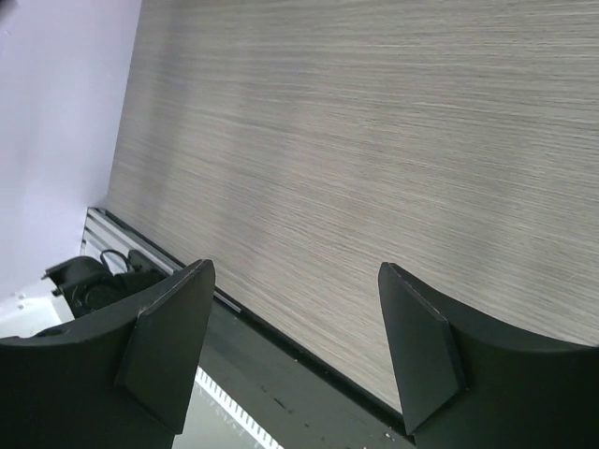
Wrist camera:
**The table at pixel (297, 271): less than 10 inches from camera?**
No.

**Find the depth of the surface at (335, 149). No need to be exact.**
16 inches.

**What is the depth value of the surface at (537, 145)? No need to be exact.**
11 inches.

